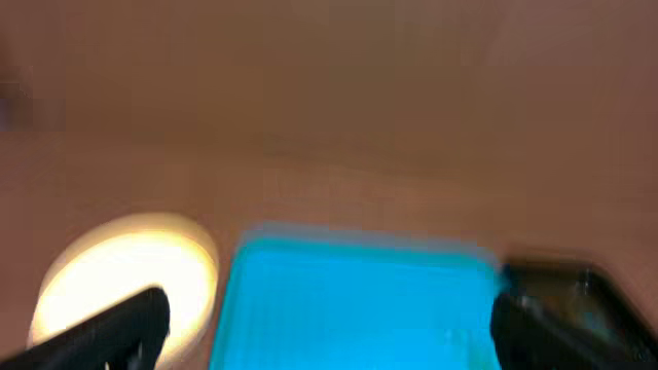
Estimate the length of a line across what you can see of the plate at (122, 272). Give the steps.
True size ≈ 21.1 cm
Edge pixels: (47, 271), (215, 298)
Size in the image = √((215 - 47)² + (298 - 271)²) = 170 px
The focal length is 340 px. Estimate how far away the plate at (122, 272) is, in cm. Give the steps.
Distance from the camera = focal length · true size / size in the image = 340 · 21.1 / 170 = 42.2 cm
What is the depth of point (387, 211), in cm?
62.5
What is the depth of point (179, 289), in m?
0.418
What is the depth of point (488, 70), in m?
0.603
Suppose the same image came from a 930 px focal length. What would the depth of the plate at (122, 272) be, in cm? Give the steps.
Distance from the camera = focal length · true size / size in the image = 930 · 21.1 / 170 = 115.4 cm
